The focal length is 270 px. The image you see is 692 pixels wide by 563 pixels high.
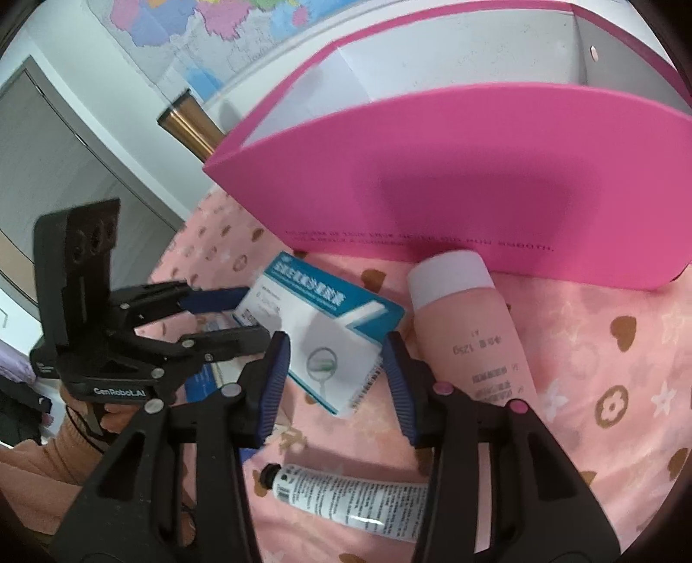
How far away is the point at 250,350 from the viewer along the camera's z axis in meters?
0.15

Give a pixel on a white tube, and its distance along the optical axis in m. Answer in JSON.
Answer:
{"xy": [347, 497], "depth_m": 0.085}

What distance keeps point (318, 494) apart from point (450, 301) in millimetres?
103

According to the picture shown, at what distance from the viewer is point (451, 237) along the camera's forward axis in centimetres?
11.6

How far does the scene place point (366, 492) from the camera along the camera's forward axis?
85mm

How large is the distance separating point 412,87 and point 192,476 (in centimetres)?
43.3

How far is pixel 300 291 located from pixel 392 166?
9.4 cm

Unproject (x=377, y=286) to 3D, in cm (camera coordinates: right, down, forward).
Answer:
(2.4, 0.7, 16.0)

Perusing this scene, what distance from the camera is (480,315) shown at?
94 mm

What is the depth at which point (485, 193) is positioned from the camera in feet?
0.27

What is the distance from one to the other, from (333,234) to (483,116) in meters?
0.12

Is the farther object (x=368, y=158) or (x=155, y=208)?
(x=155, y=208)

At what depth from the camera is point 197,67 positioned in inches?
13.98

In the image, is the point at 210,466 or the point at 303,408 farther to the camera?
the point at 303,408

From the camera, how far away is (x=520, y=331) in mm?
103

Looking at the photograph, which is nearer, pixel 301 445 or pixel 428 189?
pixel 428 189

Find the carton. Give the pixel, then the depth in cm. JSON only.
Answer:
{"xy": [476, 173], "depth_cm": 7.7}

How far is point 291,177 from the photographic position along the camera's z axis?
0.12 meters

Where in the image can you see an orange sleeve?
(74, 447)

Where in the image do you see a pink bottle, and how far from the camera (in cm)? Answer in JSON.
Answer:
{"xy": [472, 338], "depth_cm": 9.1}

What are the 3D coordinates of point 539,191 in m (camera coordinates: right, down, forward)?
(0.068, -0.028, 0.068)
